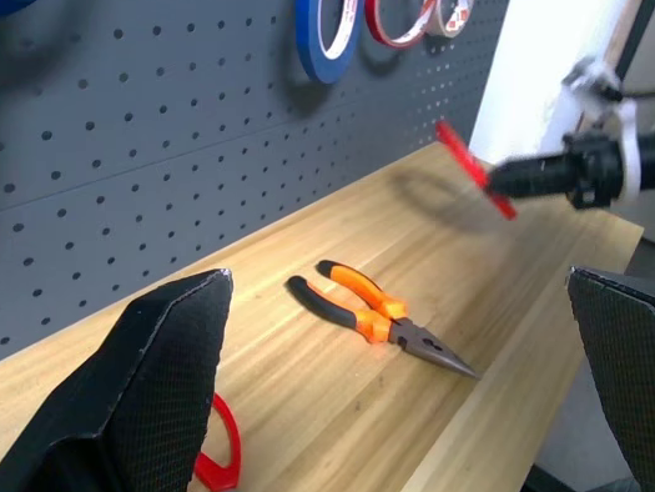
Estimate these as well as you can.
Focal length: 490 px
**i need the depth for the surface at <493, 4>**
63.7 cm

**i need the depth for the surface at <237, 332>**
36.8 cm

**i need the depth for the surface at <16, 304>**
30.5 cm

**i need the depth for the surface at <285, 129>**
42.3 cm

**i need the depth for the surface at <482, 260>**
48.2 cm

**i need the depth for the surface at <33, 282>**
30.7 cm

